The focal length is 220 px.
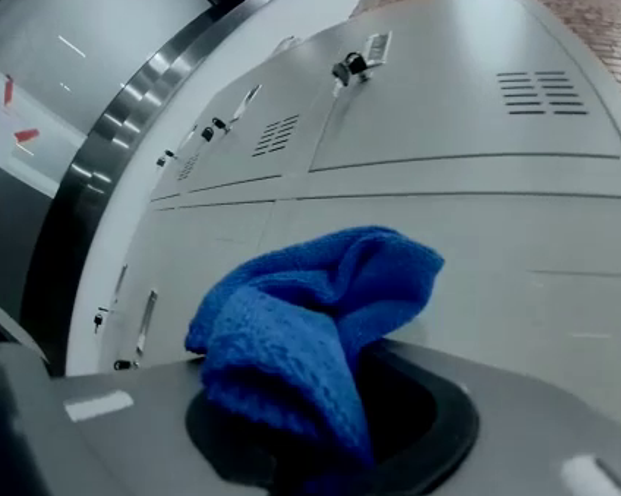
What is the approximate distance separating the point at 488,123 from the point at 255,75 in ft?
1.97

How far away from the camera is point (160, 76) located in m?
0.56

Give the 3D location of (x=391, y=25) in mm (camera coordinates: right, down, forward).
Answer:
(122, -362, 241)

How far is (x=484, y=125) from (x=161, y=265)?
1.484ft

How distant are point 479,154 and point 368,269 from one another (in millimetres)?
116

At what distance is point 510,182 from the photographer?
99mm

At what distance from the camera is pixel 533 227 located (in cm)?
8.5

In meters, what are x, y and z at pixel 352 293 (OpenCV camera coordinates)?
(0.018, 0.020, 0.095)

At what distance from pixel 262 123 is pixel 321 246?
0.30 m

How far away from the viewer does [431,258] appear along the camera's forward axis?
88 mm

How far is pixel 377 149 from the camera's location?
0.17 metres

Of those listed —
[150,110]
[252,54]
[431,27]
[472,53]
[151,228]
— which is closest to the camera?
[472,53]

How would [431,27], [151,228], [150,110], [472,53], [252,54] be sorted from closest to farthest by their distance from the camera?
[472,53] → [431,27] → [151,228] → [150,110] → [252,54]

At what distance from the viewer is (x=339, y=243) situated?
0.329 feet

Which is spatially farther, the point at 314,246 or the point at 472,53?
the point at 472,53

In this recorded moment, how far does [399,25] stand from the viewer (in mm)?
230

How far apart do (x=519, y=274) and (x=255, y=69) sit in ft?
2.47

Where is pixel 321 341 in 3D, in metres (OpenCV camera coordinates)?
(0.003, 0.033, 0.075)

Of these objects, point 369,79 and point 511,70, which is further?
point 369,79

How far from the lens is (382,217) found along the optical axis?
144 mm

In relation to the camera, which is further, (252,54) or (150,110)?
(252,54)

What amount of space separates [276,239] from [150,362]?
27.5 centimetres

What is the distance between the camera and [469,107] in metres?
0.13
